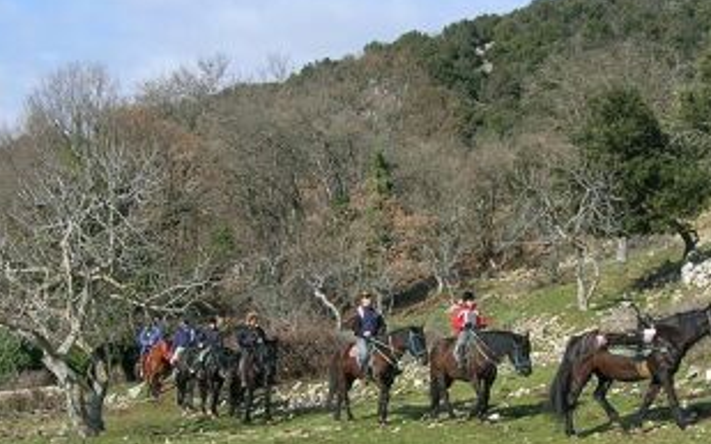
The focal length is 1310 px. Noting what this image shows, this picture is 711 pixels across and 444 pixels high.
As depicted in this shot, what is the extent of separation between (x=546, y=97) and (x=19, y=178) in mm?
26798

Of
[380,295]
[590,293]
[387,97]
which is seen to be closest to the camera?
[590,293]

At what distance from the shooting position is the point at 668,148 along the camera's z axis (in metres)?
41.0

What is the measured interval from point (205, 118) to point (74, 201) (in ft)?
101

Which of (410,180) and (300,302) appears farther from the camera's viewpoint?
(410,180)

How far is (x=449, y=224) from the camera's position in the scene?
1941 inches

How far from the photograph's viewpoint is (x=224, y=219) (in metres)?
52.9

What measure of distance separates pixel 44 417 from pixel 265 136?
2500 cm

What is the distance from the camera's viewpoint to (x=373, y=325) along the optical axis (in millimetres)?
23031

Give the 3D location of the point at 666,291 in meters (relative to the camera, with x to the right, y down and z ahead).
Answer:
(8.84, 1.97, 37.23)

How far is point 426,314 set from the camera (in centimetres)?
4712

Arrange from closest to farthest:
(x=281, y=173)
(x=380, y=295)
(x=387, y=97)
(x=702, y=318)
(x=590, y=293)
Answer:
(x=702, y=318) < (x=590, y=293) < (x=380, y=295) < (x=281, y=173) < (x=387, y=97)

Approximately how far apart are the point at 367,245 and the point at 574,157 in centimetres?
869

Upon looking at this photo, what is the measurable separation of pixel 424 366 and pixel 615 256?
2137 cm

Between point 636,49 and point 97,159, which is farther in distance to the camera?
point 636,49

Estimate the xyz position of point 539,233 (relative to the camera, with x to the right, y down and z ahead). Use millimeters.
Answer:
(6723, 424, 47864)

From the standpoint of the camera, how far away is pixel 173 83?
2544 inches

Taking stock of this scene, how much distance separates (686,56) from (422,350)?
175 feet

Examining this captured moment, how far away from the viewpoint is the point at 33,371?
40.6 m

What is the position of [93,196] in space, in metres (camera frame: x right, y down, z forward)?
(-5.29, -0.51, 26.54)

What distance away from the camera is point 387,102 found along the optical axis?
65265 millimetres

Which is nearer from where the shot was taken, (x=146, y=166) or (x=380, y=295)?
(x=146, y=166)

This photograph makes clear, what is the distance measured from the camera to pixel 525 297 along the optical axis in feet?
140
